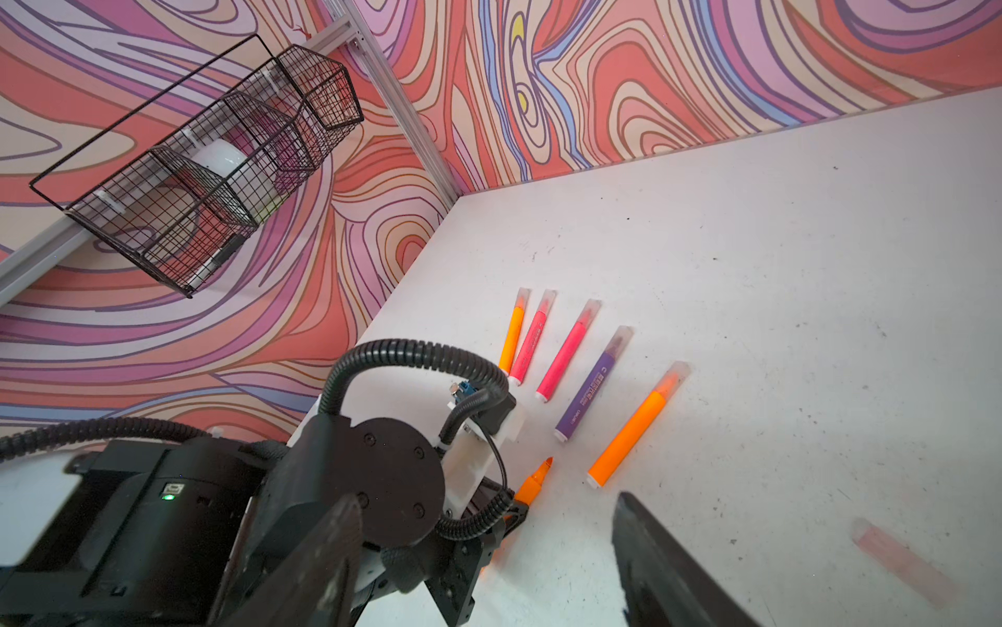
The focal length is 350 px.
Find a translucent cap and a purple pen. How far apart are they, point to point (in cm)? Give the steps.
Translucent cap: at (676, 373), depth ≈ 34.1 cm
Purple pen: at (596, 377), depth ≈ 36.9 cm
Offset across the image ≈ 6.9 cm
Depth offset = 36.9 − 34.1 = 2.8 cm
Distance = √(offset across the image² + depth offset²) = √(6.9² + 2.8²) = 7.4 cm
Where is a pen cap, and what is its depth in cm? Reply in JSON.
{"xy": [624, 332], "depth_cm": 39.3}
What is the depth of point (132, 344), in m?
0.492
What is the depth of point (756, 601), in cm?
22.6
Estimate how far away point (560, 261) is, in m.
0.529
